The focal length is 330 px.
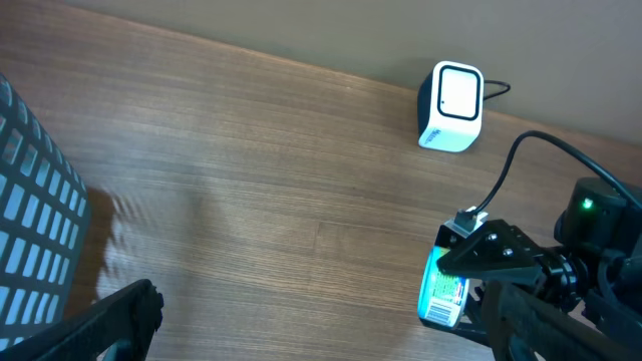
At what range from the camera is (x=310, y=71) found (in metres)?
0.57

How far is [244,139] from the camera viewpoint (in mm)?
490

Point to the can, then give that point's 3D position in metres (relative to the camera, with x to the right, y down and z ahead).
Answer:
[444,291], at (0.109, 0.098, 0.288)

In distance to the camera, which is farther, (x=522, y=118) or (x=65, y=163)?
(x=522, y=118)

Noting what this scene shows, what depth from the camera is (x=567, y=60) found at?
0.52 metres

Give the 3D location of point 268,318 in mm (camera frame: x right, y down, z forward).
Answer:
(-66, 169, 399)

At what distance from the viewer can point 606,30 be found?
1.525 ft

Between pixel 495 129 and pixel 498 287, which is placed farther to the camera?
pixel 495 129

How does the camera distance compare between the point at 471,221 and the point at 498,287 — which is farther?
the point at 471,221

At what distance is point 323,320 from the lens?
410 mm

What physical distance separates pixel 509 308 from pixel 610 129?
784 mm

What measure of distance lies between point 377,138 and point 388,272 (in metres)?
0.21

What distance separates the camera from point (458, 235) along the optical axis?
374mm

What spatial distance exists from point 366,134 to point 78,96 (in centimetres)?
43.4

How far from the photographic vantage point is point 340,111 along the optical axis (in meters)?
0.54

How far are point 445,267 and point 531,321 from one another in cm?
23.2

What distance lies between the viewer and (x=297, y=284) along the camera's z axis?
421 mm

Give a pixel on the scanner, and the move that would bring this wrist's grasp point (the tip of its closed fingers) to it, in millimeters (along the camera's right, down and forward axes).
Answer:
[452, 106], offset (204, -149, 408)

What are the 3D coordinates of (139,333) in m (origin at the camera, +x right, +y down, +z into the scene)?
(-0.049, 0.041, 0.086)
